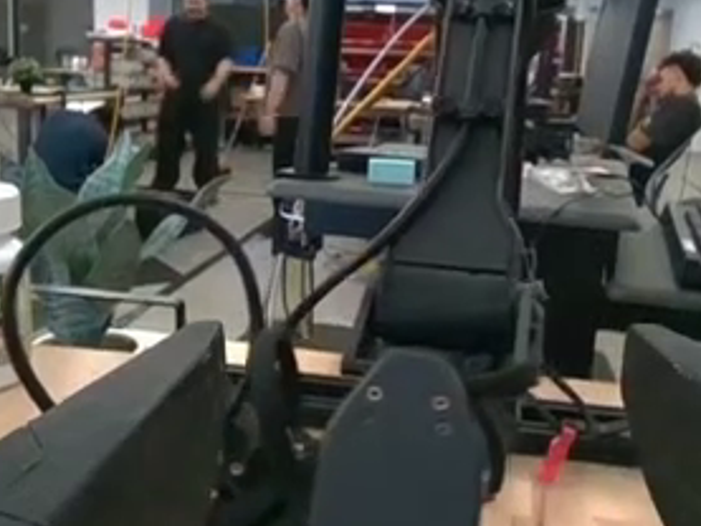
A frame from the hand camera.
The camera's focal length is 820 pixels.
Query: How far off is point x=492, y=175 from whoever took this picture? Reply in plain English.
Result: The distance from the camera to point x=492, y=175 is 37.6 cm.
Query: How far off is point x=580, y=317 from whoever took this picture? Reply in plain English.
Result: The distance from the camera to point x=580, y=317 is 95.6 cm.
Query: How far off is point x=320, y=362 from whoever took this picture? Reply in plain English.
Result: The distance from the camera to point x=320, y=362 is 79.6 cm.
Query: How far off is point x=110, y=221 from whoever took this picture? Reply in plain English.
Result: The distance from the camera to point x=110, y=221 is 60.5 cm.
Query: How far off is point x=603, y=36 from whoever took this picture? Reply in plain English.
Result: The distance from the camera to point x=603, y=36 is 100.0 cm.
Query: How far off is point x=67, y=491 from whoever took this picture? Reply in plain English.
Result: The distance from the camera to point x=67, y=491 is 6.4 cm.
